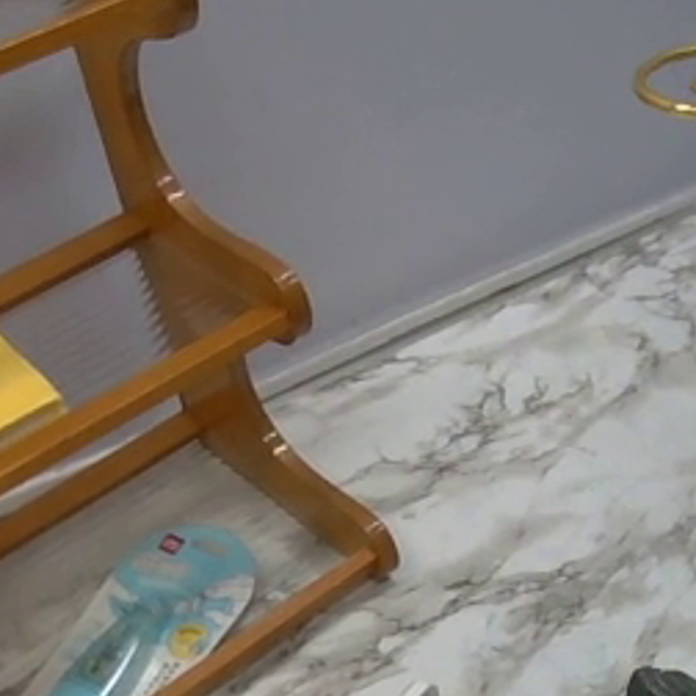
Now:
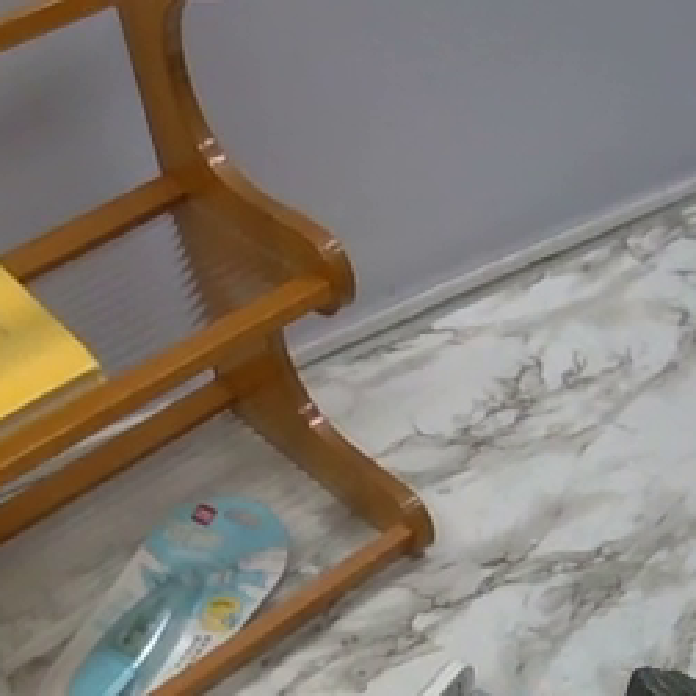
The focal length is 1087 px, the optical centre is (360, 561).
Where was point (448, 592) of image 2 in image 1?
[413, 614]
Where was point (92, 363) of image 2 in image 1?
[55, 394]
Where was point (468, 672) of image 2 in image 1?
[432, 692]
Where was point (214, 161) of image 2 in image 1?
[172, 197]
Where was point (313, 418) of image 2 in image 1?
[277, 446]
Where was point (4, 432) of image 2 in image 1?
out of view
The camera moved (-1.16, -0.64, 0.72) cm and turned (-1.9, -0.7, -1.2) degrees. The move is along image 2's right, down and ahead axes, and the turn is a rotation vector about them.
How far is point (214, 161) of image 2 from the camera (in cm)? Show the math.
Match in image 1: (172, 197)
Lens distortion: small
Without the rotation = (172, 197) rotated by (1.9, 0.7, 1.2) degrees = (192, 153)
Parallax in x = 192 - 214 = -22 px
Pixels from centre = 192 - 360 = -168 px
Depth = (focal length · move right - pixels from centre · move ahead) / parallax = (1087 · (-1.16) - (-168) · 0.72) / (-22) = (-1260.92 - (-120.96)) / (-22) = -1139.96 / (-22) = 51.8 cm
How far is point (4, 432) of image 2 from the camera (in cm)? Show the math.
Match in image 1: out of view, so can't triangulate
Depth by eye ≈ 43.4 cm
